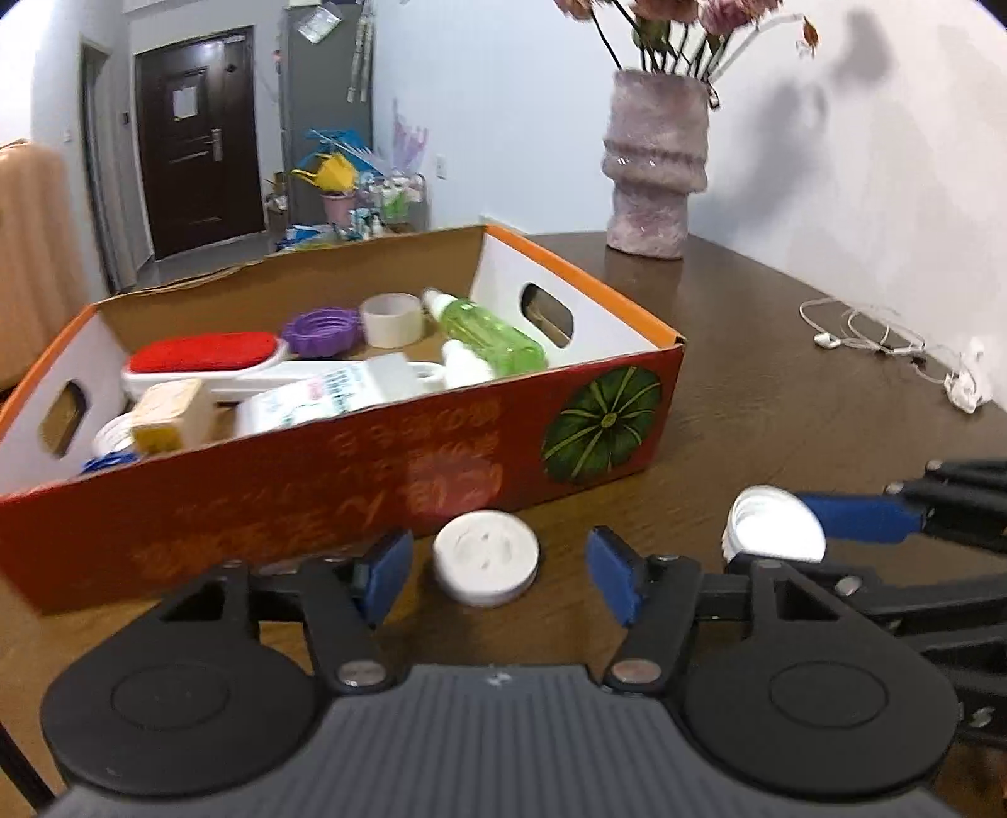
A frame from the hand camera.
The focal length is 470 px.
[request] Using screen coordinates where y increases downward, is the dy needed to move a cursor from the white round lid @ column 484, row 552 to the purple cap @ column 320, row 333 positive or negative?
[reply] negative
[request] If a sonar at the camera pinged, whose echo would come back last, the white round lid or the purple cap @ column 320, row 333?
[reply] the purple cap
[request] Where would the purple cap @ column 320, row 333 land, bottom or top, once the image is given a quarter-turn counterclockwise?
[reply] bottom
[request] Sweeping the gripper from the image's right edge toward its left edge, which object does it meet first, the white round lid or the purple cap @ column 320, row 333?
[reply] the white round lid
